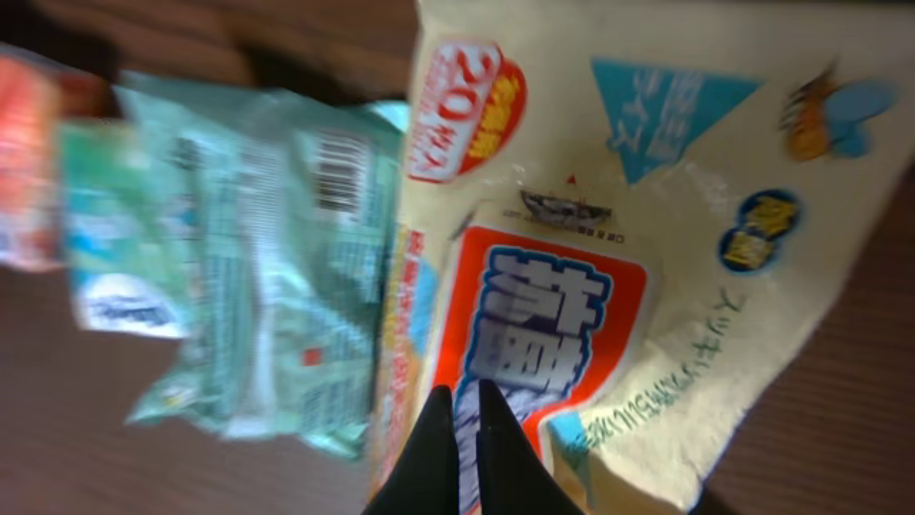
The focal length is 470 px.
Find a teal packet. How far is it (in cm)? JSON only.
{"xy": [132, 233], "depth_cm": 14.0}
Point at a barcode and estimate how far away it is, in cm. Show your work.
Pixel: (345, 152)
Opposite edges: (332, 218), (346, 134)
Apparent size = sqrt((346 - 332)**2 + (218 - 134)**2) = 85 px
True size ~ 2.6 cm
Depth = focal length * true size / apparent size = 470 * 2.6 / 85 = 14.4 cm
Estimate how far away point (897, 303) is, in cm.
13.8
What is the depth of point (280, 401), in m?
0.139
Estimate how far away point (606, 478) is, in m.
0.138
